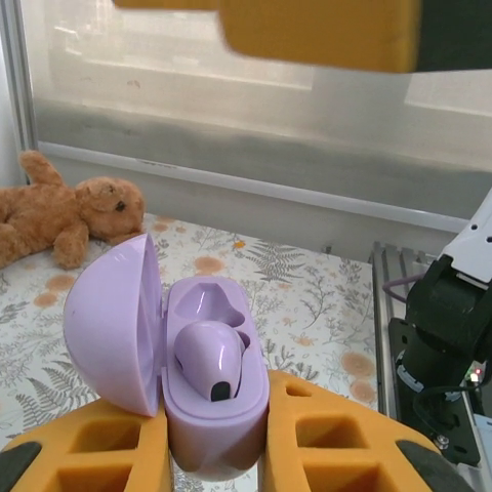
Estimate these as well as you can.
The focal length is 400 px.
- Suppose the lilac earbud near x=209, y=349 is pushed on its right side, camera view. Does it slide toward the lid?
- yes
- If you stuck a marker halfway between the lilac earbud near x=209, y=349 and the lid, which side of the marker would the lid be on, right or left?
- left
